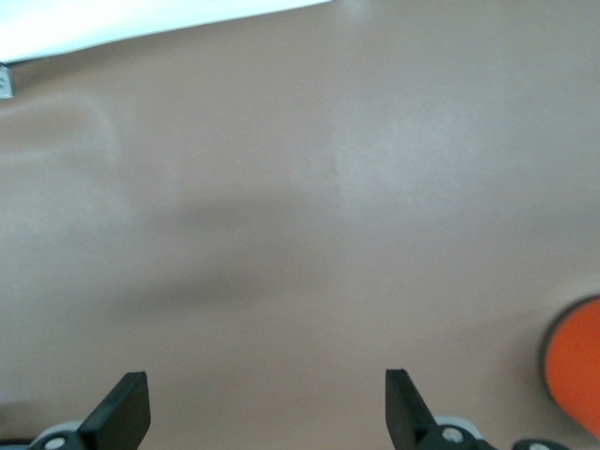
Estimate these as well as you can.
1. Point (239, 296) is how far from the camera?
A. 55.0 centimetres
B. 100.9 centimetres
A
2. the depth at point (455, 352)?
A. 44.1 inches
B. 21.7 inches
B
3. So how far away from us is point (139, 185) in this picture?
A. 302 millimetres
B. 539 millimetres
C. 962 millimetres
B
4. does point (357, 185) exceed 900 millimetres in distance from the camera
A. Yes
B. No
B
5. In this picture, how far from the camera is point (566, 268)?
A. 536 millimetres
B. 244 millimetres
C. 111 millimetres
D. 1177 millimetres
A
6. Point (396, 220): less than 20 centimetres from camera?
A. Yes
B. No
B
